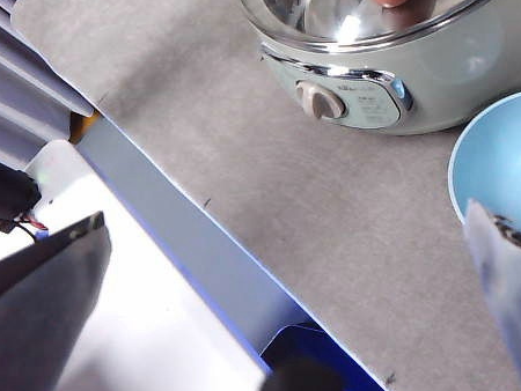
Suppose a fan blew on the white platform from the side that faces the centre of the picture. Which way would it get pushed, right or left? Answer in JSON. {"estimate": "left"}
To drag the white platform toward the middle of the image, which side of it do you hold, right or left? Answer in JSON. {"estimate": "right"}
